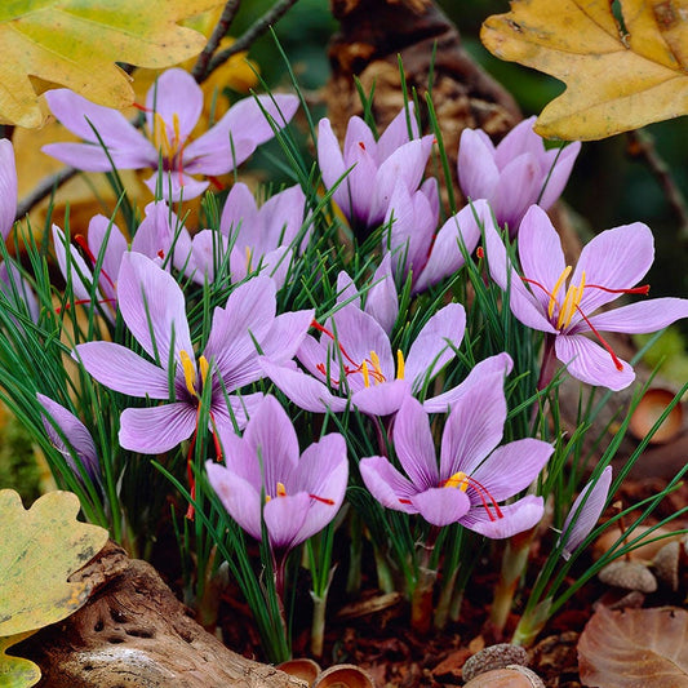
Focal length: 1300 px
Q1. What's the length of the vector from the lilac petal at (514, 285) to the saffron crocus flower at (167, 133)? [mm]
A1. 152

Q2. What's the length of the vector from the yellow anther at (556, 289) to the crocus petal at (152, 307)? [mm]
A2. 108

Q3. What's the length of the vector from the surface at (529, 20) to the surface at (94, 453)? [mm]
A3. 180

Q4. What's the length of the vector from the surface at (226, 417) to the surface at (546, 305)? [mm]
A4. 93

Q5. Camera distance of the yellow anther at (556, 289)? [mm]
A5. 350

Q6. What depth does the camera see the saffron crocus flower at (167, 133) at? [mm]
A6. 437

